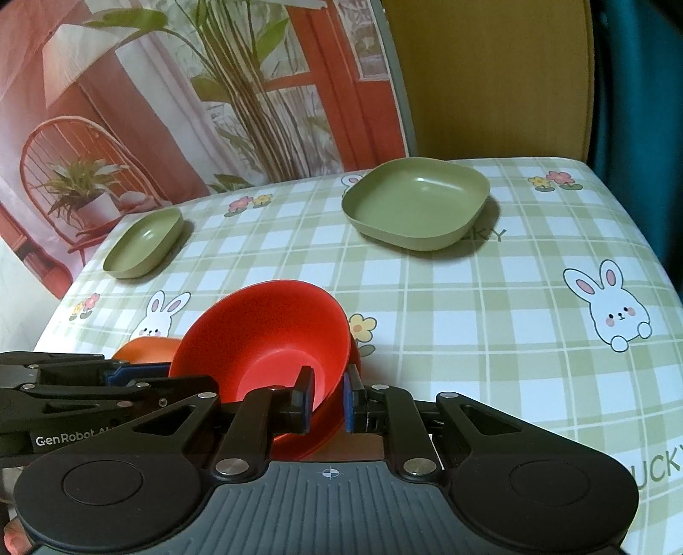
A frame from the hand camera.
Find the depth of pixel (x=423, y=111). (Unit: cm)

39.6 cm.

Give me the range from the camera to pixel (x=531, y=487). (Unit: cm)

Roughly 4.4 cm.

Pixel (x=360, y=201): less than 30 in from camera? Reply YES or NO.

YES

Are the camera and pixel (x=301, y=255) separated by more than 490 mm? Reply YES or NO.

NO

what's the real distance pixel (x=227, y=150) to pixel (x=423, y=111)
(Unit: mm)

Somewhere around 336 mm.

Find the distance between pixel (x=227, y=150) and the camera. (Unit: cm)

50.5 cm from the camera.

